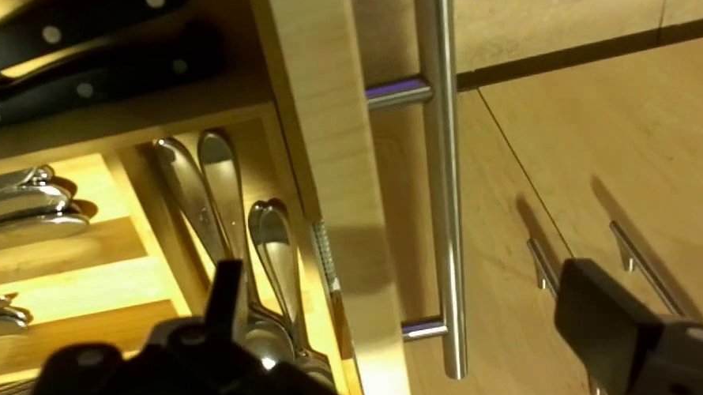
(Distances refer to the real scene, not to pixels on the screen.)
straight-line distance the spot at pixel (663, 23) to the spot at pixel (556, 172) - 0.428 meters
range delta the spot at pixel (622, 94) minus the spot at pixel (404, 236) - 0.115 meters
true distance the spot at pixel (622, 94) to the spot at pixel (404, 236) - 0.375 meters
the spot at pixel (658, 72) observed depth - 0.861 meters
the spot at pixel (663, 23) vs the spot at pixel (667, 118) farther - The spot at pixel (663, 23)
